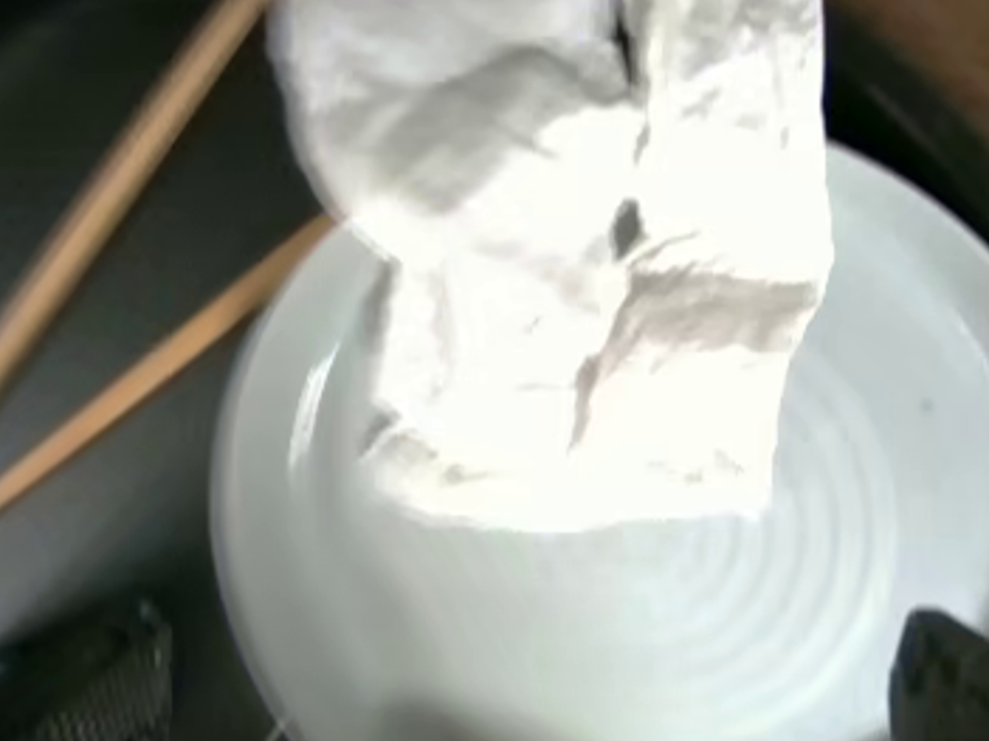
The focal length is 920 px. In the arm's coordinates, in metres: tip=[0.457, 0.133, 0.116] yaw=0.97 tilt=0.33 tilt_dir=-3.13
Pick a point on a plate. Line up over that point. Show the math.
Plate: pixel (629, 671)
Where the gripper would land: (621, 400)
Offset right in the picture: about 0.004 m
Offset up in the picture: about -0.066 m
Picture right, in the arm's axes = (cos(yaw), sin(yaw)) = (cos(0.97), sin(0.97)) = (0.565, 0.825)
Picture up, in the arm's axes = (-sin(yaw), cos(yaw)) = (-0.825, 0.565)
Move = offset right * picture right + offset up * picture up = 0.004 * (0.565, 0.825) + (-0.066) * (-0.825, 0.565) = (0.057, -0.034) m
New position = tip + move = (0.457, 0.133) + (0.057, -0.034) = (0.514, 0.099) m
Distance to move = sqrt(0.057^2 + (-0.034)^2) = 0.066 m
Lined up before the move (within 0.02 m)? 0.066 >= 0.02, so no
